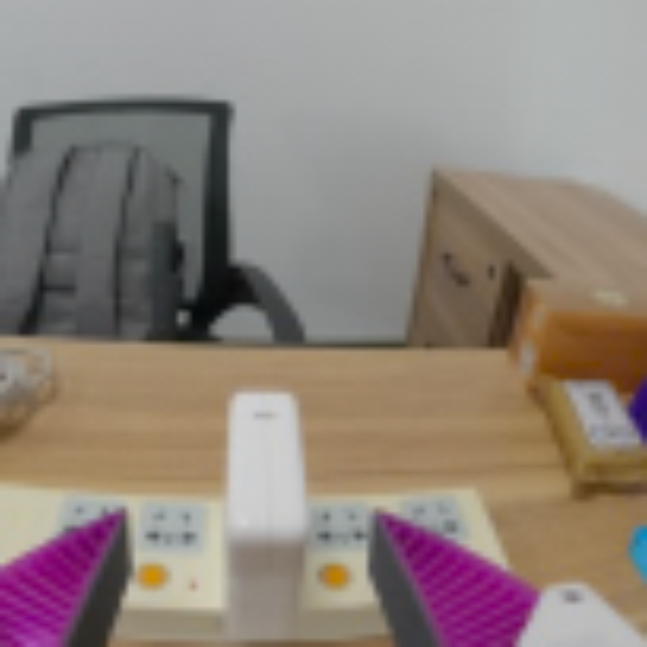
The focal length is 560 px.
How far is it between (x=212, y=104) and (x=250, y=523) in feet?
2.923

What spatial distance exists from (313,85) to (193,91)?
12.55 inches

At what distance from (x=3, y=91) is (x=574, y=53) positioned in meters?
1.545

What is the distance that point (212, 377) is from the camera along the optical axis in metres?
0.423

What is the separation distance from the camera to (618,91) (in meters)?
1.097

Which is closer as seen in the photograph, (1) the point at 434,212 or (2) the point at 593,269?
(2) the point at 593,269

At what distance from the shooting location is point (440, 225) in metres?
1.105

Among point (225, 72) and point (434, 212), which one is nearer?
point (434, 212)

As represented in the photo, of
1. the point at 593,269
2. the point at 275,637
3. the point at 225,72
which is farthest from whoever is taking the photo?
the point at 225,72

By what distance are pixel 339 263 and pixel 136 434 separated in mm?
1314

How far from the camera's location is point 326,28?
1309 millimetres

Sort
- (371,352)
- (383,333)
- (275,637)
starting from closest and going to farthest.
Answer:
1. (275,637)
2. (371,352)
3. (383,333)

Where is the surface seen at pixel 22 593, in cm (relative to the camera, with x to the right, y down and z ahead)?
(-6.2, 5.9, 9.5)

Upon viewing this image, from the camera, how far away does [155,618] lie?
0.213 metres

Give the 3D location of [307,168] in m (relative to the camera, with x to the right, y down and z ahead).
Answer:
(-0.037, -0.426, 1.485)

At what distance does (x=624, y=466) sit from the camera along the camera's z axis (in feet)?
1.078

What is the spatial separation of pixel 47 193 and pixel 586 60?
4.212 feet

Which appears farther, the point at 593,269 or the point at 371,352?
the point at 593,269

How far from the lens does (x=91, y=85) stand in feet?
4.180

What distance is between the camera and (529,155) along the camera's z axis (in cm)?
152.9

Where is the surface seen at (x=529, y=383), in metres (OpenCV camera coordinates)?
(0.173, 0.050, 0.440)

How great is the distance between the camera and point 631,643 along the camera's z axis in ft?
0.251

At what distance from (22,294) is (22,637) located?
2.554 ft
